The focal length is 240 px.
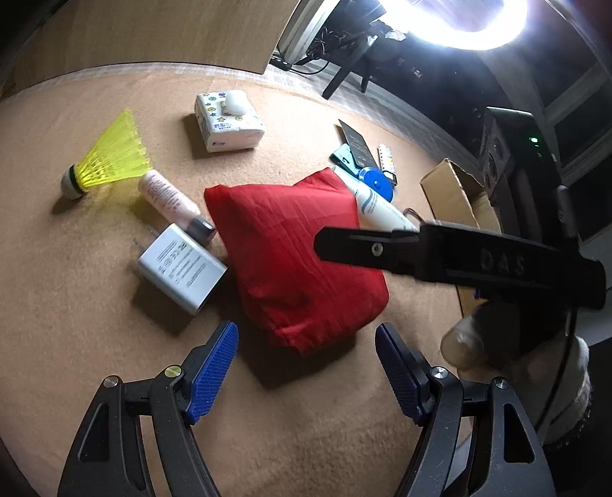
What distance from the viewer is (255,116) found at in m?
0.19

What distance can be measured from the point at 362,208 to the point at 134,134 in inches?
8.52

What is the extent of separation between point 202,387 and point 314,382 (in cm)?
9.9

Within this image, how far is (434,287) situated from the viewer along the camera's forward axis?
25.6 cm

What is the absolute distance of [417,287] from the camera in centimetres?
23.9

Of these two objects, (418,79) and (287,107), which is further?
(418,79)

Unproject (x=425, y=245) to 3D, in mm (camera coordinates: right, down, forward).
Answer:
(39, -5, 72)

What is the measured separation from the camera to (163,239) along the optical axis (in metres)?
0.12

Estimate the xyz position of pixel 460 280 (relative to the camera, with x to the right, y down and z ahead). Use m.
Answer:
(0.053, 0.007, 0.069)

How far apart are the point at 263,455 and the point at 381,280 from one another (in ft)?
0.49

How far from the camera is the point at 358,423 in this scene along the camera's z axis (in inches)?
5.94

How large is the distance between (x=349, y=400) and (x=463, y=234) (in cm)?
14.7

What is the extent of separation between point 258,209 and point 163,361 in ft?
0.36

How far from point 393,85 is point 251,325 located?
649mm

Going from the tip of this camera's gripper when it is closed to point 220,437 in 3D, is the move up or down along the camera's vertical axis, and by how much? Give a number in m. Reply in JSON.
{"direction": "down", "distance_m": 0.075}

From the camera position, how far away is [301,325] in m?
0.13

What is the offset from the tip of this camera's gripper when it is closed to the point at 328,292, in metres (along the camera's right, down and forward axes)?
(0.013, -0.016, 0.009)

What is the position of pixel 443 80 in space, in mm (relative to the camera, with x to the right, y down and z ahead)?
(378, -504, 431)

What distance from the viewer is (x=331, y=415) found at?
0.14 metres

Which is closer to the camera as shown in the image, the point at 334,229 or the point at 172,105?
the point at 334,229

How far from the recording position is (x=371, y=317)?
15.6cm

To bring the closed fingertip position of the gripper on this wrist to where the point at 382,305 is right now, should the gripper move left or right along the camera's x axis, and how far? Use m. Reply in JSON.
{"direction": "right", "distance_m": 0.054}

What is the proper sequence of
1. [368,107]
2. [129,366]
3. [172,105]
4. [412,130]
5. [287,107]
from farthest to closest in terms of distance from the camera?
[412,130] → [368,107] → [287,107] → [172,105] → [129,366]

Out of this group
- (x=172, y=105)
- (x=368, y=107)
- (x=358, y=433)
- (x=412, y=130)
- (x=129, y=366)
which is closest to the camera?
(x=129, y=366)

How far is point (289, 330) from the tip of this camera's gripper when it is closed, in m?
0.01

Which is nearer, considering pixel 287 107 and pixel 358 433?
pixel 358 433

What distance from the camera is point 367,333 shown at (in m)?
0.19
